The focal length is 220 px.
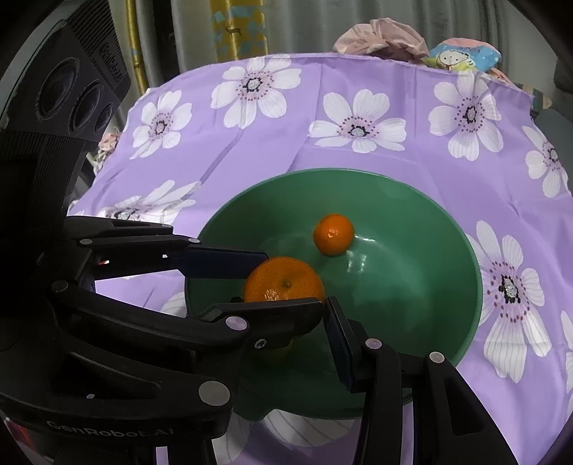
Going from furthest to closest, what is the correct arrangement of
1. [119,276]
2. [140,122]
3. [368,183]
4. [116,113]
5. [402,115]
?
[116,113], [140,122], [402,115], [368,183], [119,276]

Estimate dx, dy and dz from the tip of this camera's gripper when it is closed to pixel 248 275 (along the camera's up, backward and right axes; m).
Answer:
(0.018, -0.005, -0.024)

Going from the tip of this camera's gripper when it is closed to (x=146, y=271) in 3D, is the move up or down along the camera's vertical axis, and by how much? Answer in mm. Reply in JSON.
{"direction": "up", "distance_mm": 22}

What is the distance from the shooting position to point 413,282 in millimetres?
184

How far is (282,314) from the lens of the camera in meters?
0.085

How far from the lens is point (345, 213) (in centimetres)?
22.5

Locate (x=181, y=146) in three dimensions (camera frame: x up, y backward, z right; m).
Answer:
(0.276, -0.518, -0.289)

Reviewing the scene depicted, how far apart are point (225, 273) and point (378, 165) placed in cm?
34.7

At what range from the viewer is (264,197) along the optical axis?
0.206m

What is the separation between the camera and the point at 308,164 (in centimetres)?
36.0

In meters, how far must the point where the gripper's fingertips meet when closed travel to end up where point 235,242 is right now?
0.087

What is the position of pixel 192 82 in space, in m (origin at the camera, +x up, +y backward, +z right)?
(0.499, -0.494, -0.284)

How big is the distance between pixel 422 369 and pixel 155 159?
652 millimetres

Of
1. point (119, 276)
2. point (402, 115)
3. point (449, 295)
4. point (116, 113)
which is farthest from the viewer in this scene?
point (116, 113)

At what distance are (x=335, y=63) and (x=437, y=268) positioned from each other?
542 mm

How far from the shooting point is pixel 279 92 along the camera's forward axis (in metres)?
0.469

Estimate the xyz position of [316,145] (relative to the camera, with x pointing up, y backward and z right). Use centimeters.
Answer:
(20.6, -42.0, 6.3)

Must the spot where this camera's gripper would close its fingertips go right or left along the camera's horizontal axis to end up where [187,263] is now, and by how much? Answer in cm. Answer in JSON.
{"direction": "left", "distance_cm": 5.4}

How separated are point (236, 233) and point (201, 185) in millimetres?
208

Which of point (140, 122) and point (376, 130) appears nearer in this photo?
point (376, 130)

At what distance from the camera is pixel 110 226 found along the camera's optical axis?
93 mm

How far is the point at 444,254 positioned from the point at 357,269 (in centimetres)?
9.0

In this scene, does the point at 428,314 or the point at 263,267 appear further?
the point at 428,314

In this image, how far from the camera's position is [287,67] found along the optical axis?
448 millimetres

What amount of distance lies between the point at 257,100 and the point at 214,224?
48.2cm

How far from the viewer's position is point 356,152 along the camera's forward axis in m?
0.391
